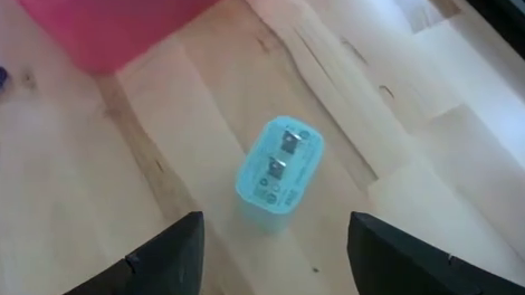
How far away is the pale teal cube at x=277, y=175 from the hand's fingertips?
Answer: around 44 mm
